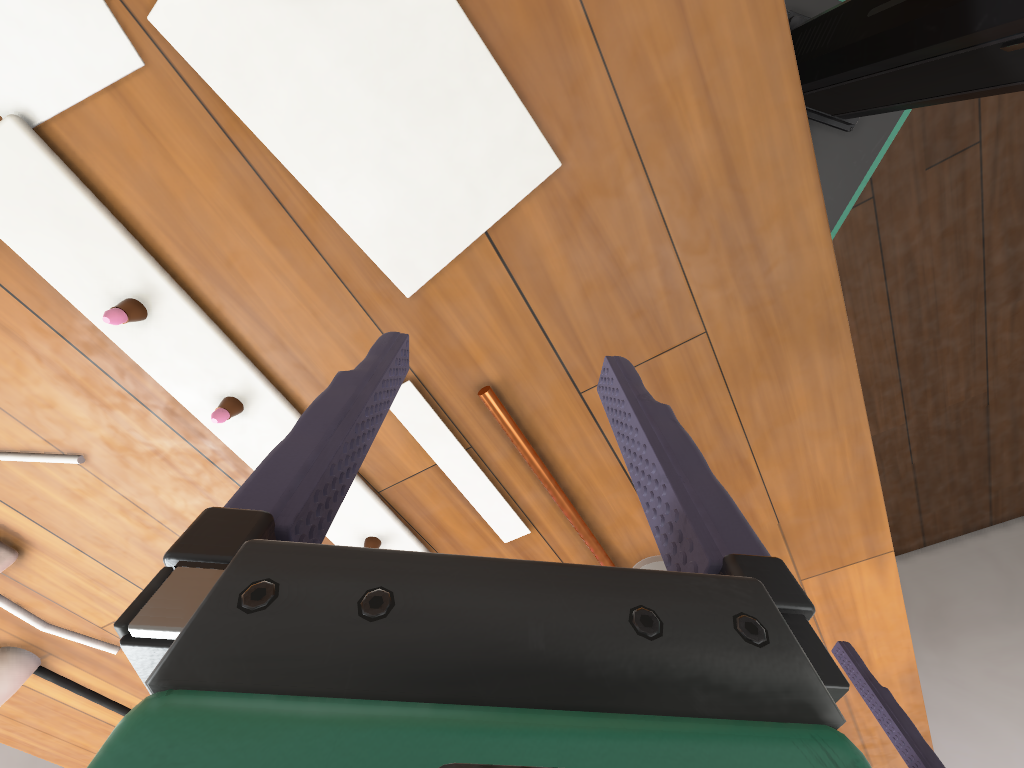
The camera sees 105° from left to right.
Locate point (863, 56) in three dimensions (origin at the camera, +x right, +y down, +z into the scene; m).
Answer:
(0.453, -0.422, 0.511)

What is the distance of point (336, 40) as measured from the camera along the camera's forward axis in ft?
0.945

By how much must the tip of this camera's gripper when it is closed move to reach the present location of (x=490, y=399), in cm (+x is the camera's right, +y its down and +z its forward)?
(-2.0, 2.5, 24.7)

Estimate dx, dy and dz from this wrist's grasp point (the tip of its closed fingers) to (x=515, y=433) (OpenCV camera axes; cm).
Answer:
(0.6, 6.4, 26.8)

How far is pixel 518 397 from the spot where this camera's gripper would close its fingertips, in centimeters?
26.5

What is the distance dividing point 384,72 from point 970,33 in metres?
0.575

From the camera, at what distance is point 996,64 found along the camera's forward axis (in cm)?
43.2

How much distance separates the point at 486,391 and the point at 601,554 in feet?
0.941

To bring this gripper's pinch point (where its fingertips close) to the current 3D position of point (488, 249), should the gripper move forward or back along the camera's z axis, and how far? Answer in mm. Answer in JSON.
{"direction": "forward", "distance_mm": 191}

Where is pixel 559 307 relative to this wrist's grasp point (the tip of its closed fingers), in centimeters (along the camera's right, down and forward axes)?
(4.8, -6.5, 21.7)

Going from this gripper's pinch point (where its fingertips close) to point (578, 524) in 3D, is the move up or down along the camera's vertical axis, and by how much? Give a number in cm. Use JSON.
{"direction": "down", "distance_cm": 18.7}

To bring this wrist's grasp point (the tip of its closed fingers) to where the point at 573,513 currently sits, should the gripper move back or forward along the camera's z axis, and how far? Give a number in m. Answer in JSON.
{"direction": "forward", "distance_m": 0.325}

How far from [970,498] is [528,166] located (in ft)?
7.117

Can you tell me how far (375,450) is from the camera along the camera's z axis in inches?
18.31

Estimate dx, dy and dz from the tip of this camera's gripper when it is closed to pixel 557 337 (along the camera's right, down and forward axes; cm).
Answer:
(4.8, -3.8, 23.1)

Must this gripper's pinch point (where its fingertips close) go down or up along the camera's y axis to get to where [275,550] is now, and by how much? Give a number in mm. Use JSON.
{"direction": "down", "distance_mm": 33}

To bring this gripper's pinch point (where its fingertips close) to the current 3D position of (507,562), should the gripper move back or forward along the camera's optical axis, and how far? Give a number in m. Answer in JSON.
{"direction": "back", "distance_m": 0.107}

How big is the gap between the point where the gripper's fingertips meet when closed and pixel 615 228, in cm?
24.3

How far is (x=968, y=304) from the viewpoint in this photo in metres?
1.147

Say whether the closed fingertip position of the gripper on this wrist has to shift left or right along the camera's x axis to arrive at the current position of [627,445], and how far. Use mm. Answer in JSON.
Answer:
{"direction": "right", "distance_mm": 40}
